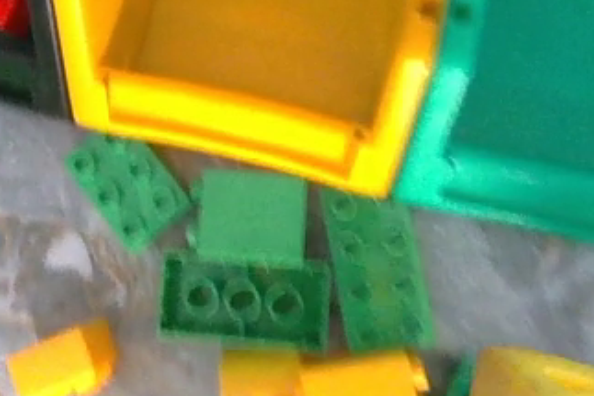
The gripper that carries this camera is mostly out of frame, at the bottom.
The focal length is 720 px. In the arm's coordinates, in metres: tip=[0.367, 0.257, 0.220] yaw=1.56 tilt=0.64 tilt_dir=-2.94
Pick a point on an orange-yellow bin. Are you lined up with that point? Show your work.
Orange-yellow bin: at (249, 17)
Going straight down, the gripper lands at: (310, 294)
Gap right in the picture ≈ -0.021 m
Gap up in the picture ≈ 0.111 m
Picture right, in the arm's axes = (cos(yaw), sin(yaw)) = (cos(1.56), sin(1.56)) = (0.011, 1.000)
Picture up, in the arm's axes = (-sin(yaw), cos(yaw)) = (-1.000, 0.011)
Move = gap right * picture right + gap up * picture up = -0.021 * (0.011, 1.000) + 0.111 * (-1.000, 0.011) = (-0.111, -0.020) m
Goal = tip + move = (0.367, 0.257) + (-0.111, -0.020) = (0.256, 0.237) m
Distance to move = sqrt((-0.111)^2 + (-0.020)^2) = 0.113 m
Lined up (within 0.02 m)? 0.113 >= 0.02, so no
